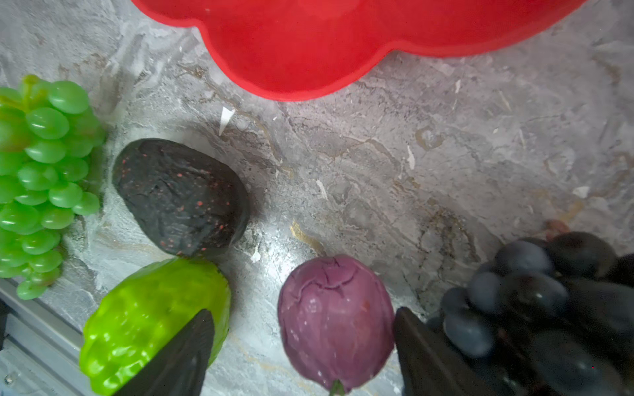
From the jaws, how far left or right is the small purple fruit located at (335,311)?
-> 1.1 cm right
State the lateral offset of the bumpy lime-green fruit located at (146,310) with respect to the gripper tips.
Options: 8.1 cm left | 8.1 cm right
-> 8.1 cm left
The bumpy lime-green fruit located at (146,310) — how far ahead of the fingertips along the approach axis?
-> 1.3 cm
